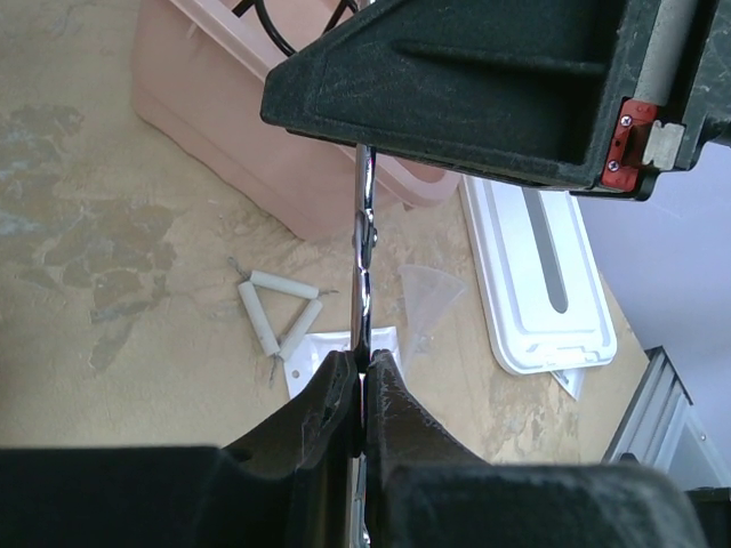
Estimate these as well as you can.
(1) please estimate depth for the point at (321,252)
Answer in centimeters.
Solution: 41 cm
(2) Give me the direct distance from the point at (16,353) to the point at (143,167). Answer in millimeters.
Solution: 141 mm
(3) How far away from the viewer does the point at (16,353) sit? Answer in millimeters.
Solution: 273 mm
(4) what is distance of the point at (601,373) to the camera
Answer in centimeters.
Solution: 59 cm
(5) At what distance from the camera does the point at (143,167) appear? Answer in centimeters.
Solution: 34 cm
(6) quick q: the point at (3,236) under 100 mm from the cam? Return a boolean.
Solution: false
